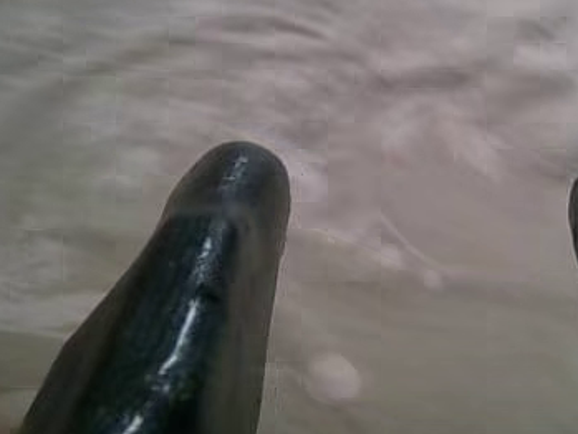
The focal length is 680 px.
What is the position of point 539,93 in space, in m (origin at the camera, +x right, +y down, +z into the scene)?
(0.146, -0.072, 0.375)

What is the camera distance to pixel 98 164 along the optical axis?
1.077ft

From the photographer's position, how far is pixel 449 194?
1.074 feet

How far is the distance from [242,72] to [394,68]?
88mm

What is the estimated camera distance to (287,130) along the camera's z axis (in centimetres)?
34.8

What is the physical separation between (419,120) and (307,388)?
0.522ft

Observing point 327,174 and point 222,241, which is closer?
point 222,241

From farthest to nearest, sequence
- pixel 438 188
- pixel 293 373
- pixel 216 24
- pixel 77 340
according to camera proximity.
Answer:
pixel 216 24, pixel 438 188, pixel 293 373, pixel 77 340

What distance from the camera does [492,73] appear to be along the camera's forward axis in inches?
15.05

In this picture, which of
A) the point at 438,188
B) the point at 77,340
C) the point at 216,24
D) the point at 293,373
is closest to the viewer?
the point at 77,340

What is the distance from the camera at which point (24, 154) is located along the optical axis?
1.079 feet

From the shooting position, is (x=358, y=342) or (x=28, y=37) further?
(x=28, y=37)

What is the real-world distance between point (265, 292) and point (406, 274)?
21.7 centimetres

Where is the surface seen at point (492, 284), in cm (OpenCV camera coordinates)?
(9.2, 3.1, 29.9)

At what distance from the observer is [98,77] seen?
14.18 inches

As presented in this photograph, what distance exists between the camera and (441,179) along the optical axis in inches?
13.11

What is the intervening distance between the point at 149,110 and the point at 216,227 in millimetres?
287

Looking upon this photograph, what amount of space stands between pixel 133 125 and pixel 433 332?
0.18 metres

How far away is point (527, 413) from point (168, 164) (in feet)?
0.64

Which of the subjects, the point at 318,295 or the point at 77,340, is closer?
the point at 77,340

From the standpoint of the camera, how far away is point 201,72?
1.207 feet

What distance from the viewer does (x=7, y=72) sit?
356mm

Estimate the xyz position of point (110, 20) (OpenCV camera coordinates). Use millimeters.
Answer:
(-101, -112, 386)
